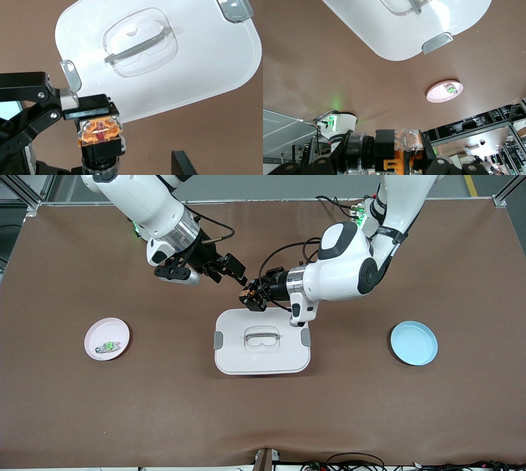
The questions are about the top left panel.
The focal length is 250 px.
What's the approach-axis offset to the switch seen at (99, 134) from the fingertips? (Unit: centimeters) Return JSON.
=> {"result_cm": 9.3}
